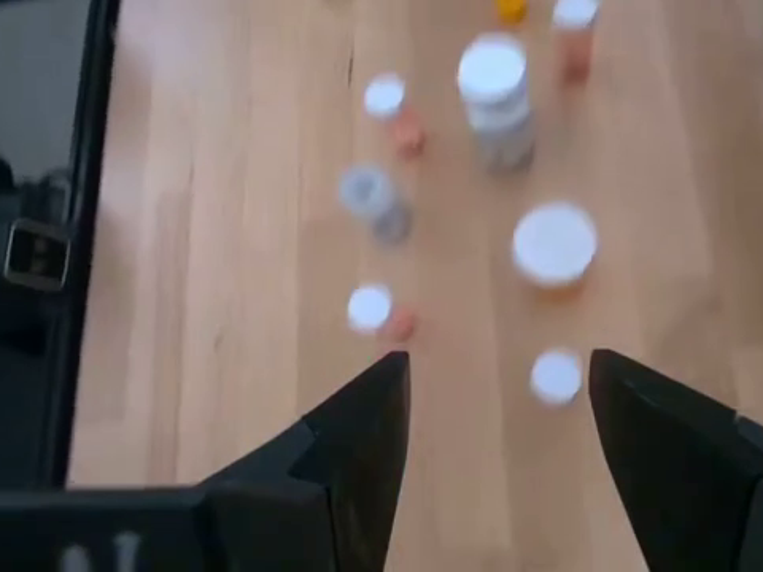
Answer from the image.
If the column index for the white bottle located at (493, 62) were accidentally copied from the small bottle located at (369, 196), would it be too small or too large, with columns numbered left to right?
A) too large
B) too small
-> B
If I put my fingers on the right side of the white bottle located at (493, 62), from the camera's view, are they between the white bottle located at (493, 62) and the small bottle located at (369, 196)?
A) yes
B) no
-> B
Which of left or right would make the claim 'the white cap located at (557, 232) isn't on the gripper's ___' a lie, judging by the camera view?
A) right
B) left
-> A
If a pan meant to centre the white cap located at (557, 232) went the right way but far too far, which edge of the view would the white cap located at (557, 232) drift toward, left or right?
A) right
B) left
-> B
